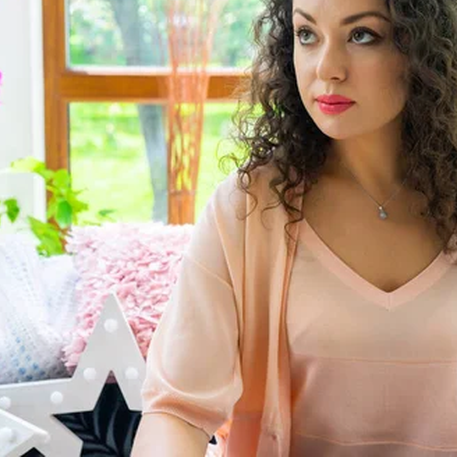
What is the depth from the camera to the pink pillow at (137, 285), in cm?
169.3
